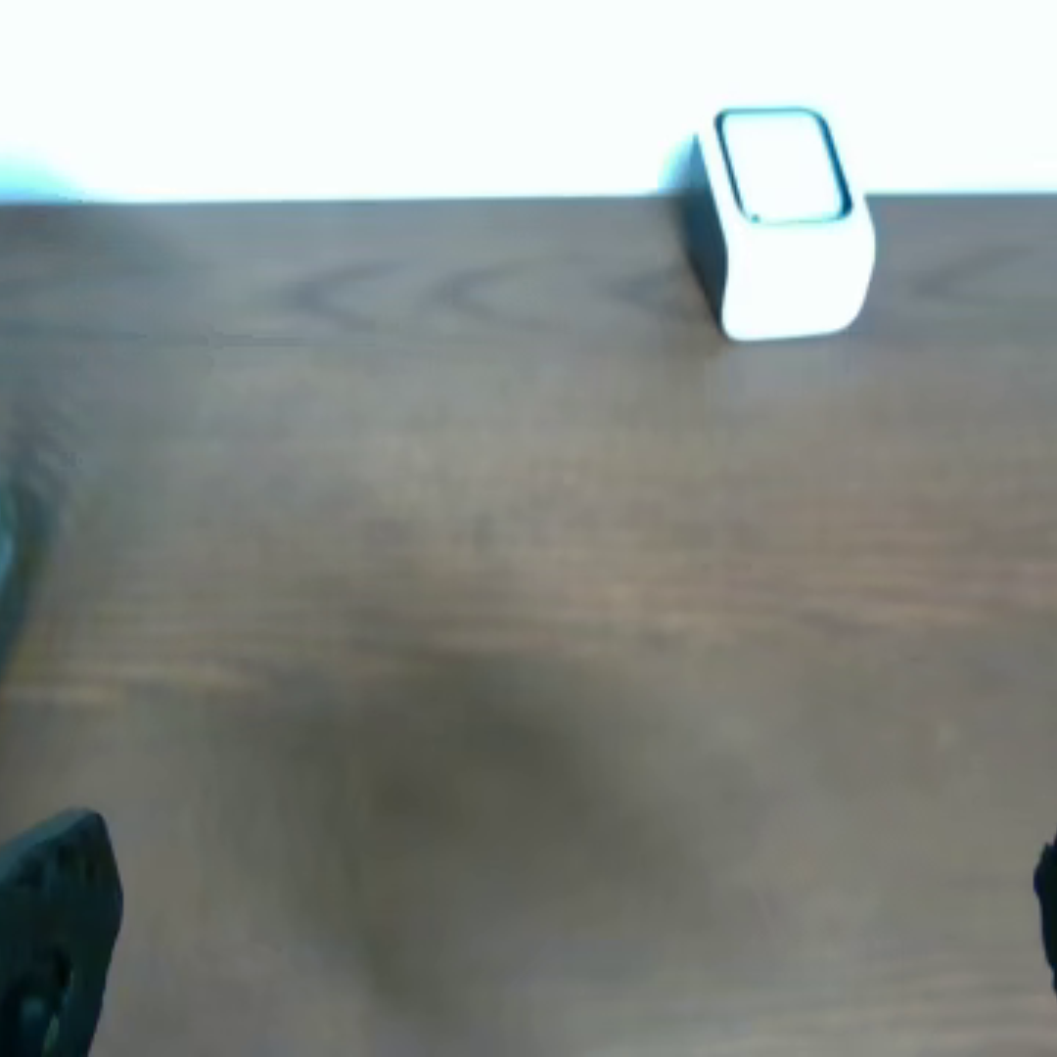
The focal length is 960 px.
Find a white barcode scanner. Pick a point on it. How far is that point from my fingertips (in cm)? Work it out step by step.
Where the fingertips would meet: at (559, 865), depth: about 9.5 cm
White barcode scanner: at (776, 215), depth: about 53.3 cm
Ahead = object depth - fingertip depth = 53.3 - 9.5 = 43.8 cm
Right of the fingertips: about 11.7 cm
Down from the fingertips: about -20.8 cm
Straight-line distance = sqrt(ahead^2 + right^2 + down^2) = sqrt(43.8^2 + 11.7^2 + (-20.8)^2) = 49.9 cm
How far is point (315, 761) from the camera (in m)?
0.39
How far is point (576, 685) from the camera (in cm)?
42.3
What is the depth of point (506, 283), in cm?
58.4
